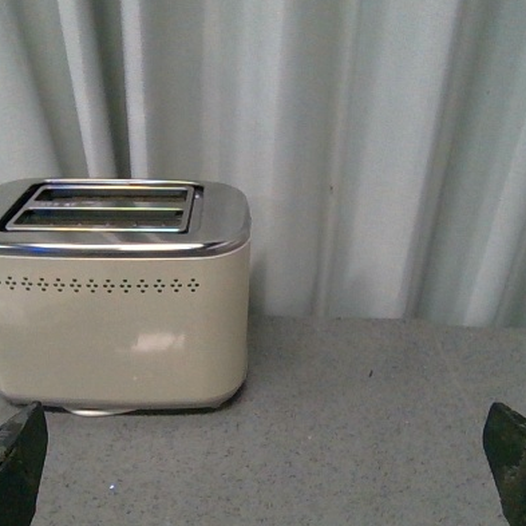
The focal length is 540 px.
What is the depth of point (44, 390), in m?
0.488
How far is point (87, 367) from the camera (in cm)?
46.9
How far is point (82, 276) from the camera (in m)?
0.420
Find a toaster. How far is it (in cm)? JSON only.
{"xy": [107, 284], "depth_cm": 42.3}
